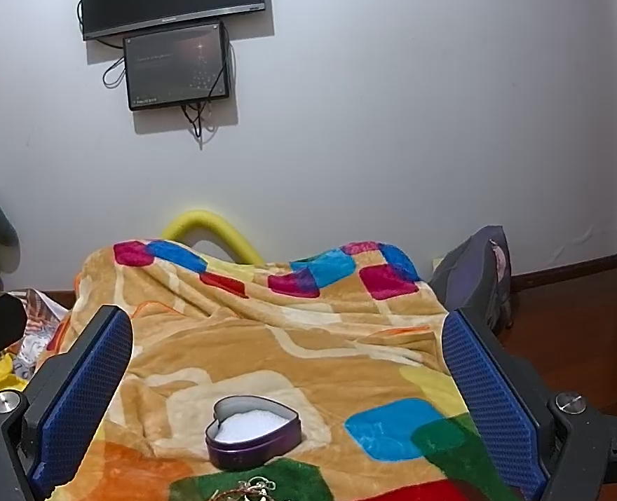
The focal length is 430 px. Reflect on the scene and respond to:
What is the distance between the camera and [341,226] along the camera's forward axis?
172.3cm

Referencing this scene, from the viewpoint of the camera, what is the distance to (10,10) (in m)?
1.33

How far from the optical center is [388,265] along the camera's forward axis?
966mm

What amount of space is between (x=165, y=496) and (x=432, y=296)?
0.68 meters

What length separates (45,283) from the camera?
1742mm

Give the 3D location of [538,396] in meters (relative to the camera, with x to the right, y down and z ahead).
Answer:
(0.056, 0.037, 0.091)

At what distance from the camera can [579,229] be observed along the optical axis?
5.942 ft

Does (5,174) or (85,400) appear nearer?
(85,400)

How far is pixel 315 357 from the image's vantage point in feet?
1.94

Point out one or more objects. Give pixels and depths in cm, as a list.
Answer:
- wooden floor [598,317]: 156.0 cm

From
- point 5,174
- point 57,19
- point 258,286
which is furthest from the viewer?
point 5,174

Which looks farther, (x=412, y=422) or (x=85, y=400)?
(x=412, y=422)

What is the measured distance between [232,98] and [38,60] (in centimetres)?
87.0

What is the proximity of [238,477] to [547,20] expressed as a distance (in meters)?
1.96

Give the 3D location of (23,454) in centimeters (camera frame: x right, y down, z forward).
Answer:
(-5.9, 4.6, 7.0)

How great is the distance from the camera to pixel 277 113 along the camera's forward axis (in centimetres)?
156.4

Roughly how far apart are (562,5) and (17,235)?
2.68 meters

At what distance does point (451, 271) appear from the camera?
1.61m
